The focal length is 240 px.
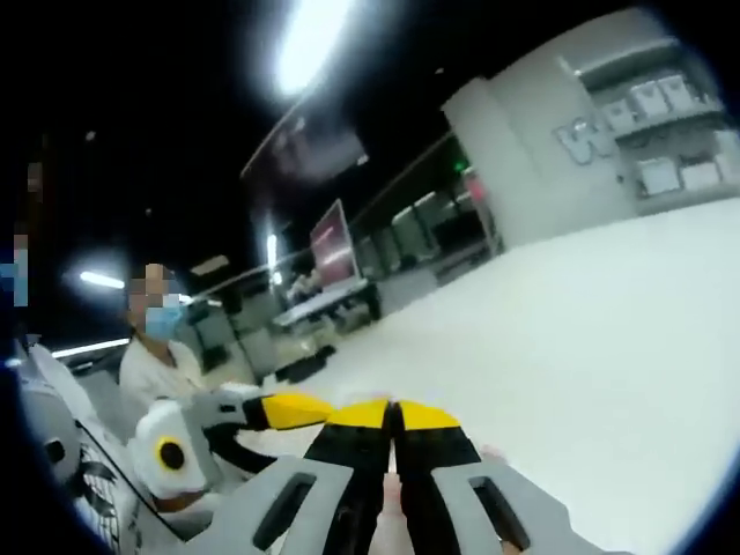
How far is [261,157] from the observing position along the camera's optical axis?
31.22 inches

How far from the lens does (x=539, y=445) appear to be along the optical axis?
131 mm

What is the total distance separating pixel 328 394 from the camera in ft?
1.290

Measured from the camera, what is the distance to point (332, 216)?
0.757m

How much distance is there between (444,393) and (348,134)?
0.692 metres

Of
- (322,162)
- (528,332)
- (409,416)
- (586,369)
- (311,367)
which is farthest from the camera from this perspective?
(322,162)

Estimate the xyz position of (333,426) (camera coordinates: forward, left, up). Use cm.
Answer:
(8.1, 2.0, -5.4)

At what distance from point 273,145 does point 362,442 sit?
98.9 cm

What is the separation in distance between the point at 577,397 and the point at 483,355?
0.575ft

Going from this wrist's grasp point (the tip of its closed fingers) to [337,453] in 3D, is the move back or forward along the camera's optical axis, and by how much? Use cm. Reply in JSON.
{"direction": "back", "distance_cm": 6.4}

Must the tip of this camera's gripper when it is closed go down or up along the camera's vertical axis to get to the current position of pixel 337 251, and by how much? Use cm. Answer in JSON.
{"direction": "up", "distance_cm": 16.6}

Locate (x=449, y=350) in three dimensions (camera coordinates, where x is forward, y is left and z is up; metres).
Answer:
(0.394, -0.108, -0.112)

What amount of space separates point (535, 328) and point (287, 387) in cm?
53.0

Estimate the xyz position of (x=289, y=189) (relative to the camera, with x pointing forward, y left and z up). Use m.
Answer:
(0.790, 0.351, 0.352)

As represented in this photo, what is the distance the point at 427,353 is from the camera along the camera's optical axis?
421 mm

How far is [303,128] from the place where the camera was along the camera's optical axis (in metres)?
0.664

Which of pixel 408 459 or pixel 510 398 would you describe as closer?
pixel 408 459

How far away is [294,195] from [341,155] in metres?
0.256

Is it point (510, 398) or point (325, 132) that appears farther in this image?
point (325, 132)

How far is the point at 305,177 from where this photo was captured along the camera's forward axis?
2.421 ft

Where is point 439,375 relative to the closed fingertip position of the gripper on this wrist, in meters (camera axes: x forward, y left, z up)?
(0.198, -0.067, -0.074)

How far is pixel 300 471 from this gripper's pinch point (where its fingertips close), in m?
0.083

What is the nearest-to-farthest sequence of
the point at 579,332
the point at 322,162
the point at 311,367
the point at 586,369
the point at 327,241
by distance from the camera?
the point at 586,369 → the point at 579,332 → the point at 311,367 → the point at 322,162 → the point at 327,241

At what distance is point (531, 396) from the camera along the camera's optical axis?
0.193 meters

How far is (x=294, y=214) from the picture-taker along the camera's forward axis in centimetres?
82.9

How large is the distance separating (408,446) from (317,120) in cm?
84.7
